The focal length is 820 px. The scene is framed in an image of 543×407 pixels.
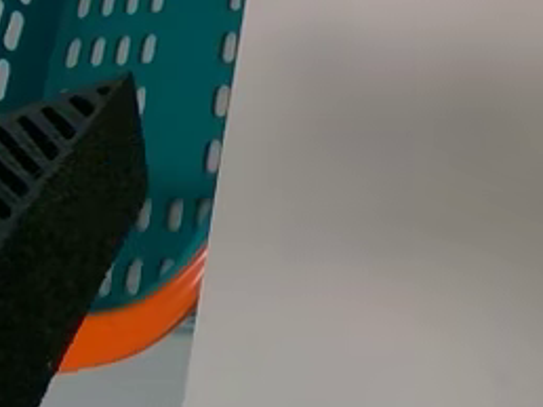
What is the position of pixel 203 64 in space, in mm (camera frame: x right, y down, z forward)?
(-42, -88, 529)

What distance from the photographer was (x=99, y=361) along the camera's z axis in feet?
0.93

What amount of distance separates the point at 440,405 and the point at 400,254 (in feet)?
0.13

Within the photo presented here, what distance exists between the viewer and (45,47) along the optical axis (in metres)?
0.56

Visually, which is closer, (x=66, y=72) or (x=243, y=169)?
(x=243, y=169)

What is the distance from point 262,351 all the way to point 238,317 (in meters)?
0.01

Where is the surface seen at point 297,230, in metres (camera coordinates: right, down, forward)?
(0.008, 0.007, 0.237)

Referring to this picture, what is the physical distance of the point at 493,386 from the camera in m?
0.21

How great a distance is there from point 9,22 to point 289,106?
0.34m

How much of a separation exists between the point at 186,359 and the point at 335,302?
23.5cm

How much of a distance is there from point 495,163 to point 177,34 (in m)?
0.35

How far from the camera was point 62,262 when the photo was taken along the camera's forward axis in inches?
4.45

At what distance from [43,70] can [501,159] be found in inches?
15.75

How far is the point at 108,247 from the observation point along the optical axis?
127 mm

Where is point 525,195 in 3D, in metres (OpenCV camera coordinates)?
(0.070, -0.002, 0.221)

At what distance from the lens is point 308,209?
23.8cm

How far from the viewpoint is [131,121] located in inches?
5.18

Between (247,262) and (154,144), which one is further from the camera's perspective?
(154,144)

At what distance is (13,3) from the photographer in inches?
21.04

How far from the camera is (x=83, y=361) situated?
28.5cm
